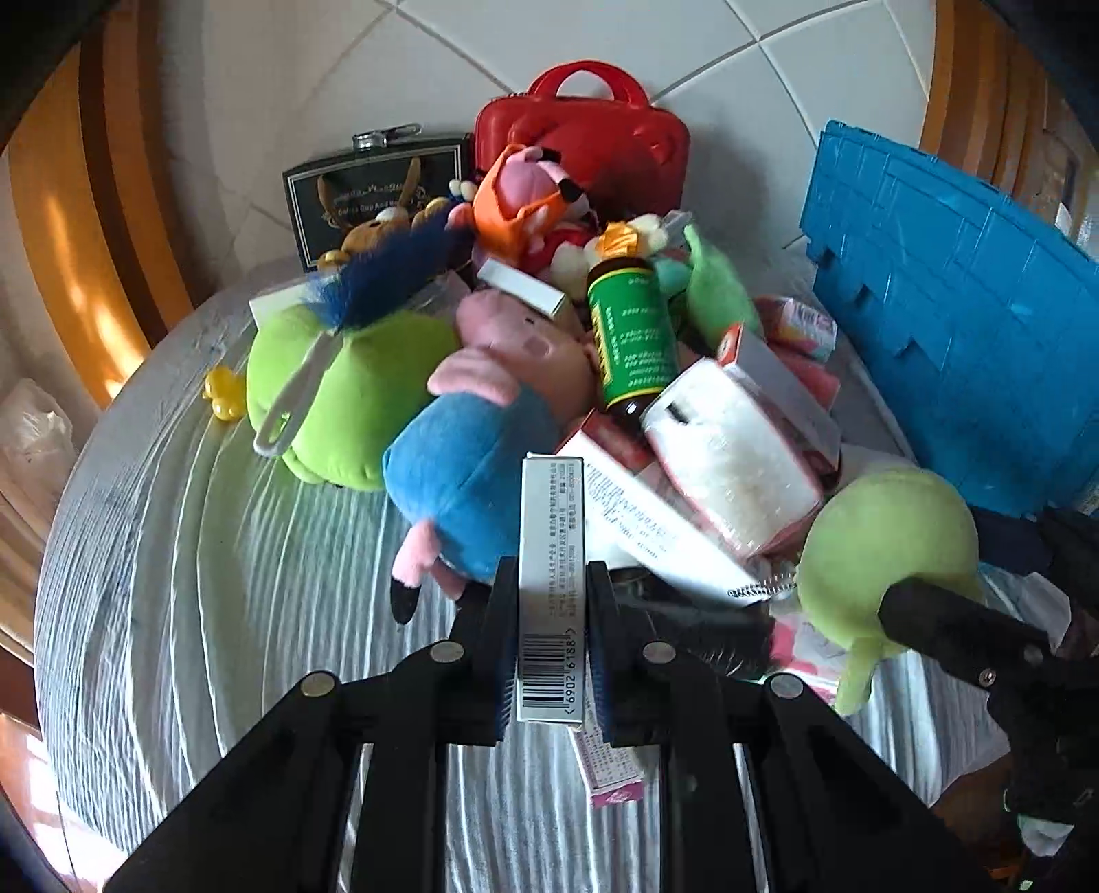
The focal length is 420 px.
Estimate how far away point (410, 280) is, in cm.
29.3
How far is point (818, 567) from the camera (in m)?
0.108
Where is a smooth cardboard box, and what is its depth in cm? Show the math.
Location: (551, 550)
Edge pixels: (519, 590), (585, 591)
Span in the image = √((585 − 519)² + (591 − 590)²) = 66 px
Real span ≈ 1.8 cm
Depth = focal length × real span / span in the image = 420 × 1.8 / 66 = 11.5 cm
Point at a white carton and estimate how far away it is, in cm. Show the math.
Location: (551, 591)
Edge pixels: (518, 590), (586, 592)
Span in the image = √((586 − 518)² + (592 − 590)²) = 68 px
Real span ≈ 1.8 cm
Depth = focal length × real span / span in the image = 420 × 1.8 / 68 = 11.1 cm
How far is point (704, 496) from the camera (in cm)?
17.7
